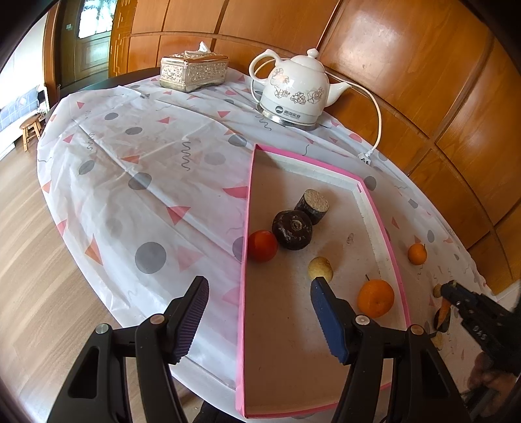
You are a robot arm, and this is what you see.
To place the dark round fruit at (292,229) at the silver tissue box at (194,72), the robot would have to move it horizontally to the left in the image.
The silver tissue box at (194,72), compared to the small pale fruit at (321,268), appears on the left side in the image.
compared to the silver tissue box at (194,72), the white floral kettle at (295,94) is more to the right in this shot.
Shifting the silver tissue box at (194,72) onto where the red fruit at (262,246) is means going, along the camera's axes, 16 cm to the right, 40 cm down and 20 cm back.
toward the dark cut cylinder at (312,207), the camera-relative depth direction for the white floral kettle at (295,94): closer
